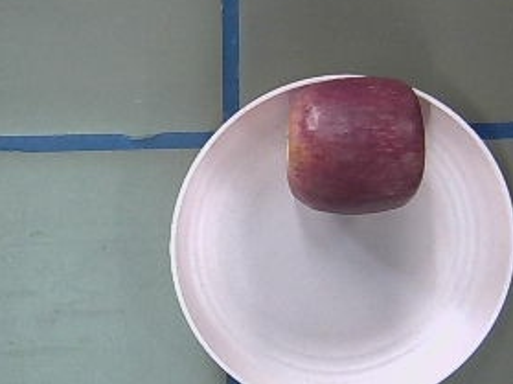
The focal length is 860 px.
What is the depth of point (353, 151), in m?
0.435
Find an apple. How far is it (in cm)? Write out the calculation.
Pixel: (357, 125)
Edge pixels: (287, 146), (423, 146)
Apparent span = 423 - 287 = 136 px
Physical span ≈ 6.9 cm
Distance = focal length · physical span / apparent span = 860 · 6.9 / 136 = 43.6 cm
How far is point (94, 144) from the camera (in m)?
0.512
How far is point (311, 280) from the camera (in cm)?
51.7
